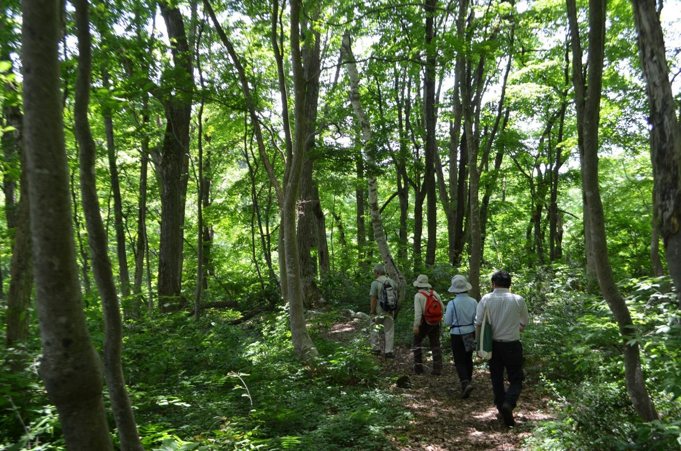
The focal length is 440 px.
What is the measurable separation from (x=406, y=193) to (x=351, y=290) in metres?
7.53

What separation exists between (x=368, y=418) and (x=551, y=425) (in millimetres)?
1947

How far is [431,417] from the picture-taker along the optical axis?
588cm

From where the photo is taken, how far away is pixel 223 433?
397 cm

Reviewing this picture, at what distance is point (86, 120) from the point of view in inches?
114

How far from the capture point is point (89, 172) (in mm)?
2916

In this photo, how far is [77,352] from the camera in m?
2.11

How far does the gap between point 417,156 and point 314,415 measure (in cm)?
1643

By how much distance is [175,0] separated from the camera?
775 centimetres

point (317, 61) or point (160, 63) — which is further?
point (317, 61)

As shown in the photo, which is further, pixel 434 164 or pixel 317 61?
pixel 434 164

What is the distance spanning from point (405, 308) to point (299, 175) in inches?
259

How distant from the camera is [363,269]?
16656mm

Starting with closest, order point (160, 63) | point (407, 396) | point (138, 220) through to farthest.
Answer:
point (407, 396)
point (160, 63)
point (138, 220)

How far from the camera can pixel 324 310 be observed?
12.8 meters

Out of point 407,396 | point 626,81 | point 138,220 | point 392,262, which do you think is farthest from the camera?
point 138,220

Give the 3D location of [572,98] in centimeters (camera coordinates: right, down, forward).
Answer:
(765, -418, 1462)

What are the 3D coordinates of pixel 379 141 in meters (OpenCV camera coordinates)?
(1.04, -2.23, 11.84)

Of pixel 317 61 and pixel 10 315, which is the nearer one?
pixel 10 315

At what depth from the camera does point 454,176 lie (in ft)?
56.5

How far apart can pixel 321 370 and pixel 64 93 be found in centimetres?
536

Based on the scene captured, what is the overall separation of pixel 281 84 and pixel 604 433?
6.17m

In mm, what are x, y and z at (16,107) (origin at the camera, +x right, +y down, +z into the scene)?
(-4039, -1477, 5539)
